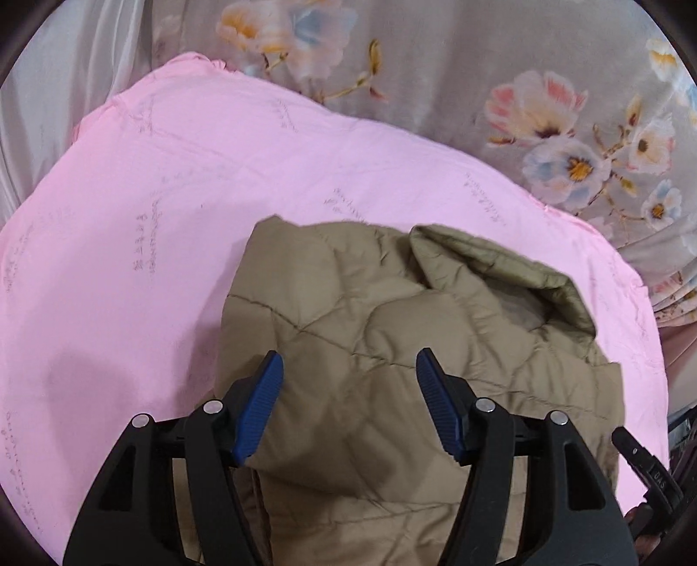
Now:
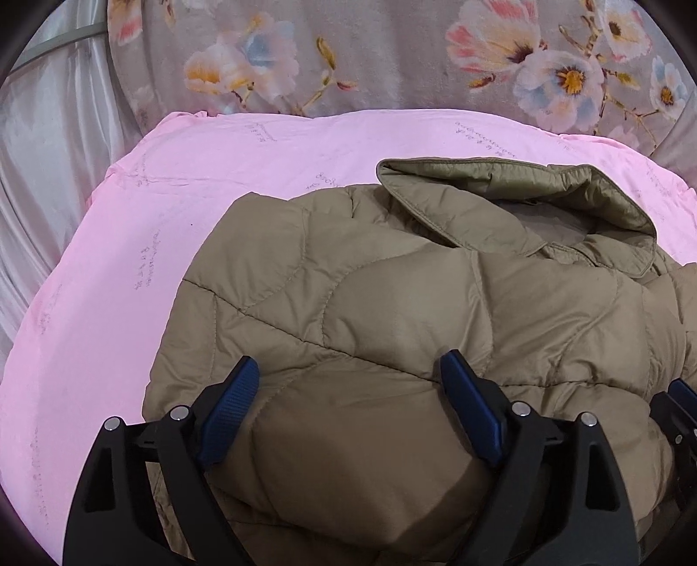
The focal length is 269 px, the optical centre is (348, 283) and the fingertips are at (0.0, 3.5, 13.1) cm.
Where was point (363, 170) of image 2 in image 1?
[379, 199]
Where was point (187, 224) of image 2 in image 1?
[197, 204]
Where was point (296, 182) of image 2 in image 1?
[314, 191]
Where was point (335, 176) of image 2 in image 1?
[352, 198]
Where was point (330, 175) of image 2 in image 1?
[348, 194]
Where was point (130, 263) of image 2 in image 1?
[124, 230]
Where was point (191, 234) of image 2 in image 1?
[202, 217]
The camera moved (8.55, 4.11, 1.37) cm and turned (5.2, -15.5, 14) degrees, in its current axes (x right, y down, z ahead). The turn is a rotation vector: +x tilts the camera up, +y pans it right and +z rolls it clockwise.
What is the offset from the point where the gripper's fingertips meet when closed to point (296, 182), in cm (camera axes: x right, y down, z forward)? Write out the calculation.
Match in image 1: (314, 191)
Lens distortion: small
Corrected for the turn = (314, 191) rotated by (-5.2, 15.5, -14) degrees = (369, 220)
Shift in x = 369 - 296 = 73 px
Pixels from centre = 369 - 348 = 21 px
Depth = (focal length * move right - pixels from centre * move ahead) / shift = (269 * 8.55 - 21 * 1.37) / 73 = (2299.95 - 28.77) / 73 = 2271.18 / 73 = 31.1 cm
Right of the camera ~ -6.4 cm
Down from the camera ~ -12.5 cm
From the fingertips = (right, down, depth) - fingertips = (-6.4, -12.5, 31.1) - (0.0, 3.5, 13.1) = (-6.4, -16.0, 18.0) cm
If I closed now, would that point be between the fingertips? no
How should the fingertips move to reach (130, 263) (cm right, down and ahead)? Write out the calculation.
Match in image 1: (124, 230)
Lens distortion: too large to triangulate
Depth ~ 21.1 cm
Right of the camera ~ -22.8 cm
Down from the camera ~ -2.0 cm
From the fingertips = (right, down, depth) - fingertips = (-22.8, -2.0, 21.1) - (0.0, 3.5, 13.1) = (-22.8, -5.5, 8.0) cm
If I closed now, would that point be between the fingertips? no
